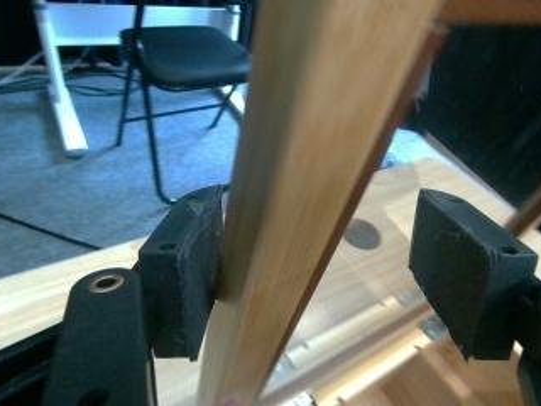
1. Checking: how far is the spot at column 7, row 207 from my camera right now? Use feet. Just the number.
3.6
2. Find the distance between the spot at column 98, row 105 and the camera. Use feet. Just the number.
5.2
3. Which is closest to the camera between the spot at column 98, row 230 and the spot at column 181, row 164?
spot at column 98, row 230
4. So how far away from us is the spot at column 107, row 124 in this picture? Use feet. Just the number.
4.9
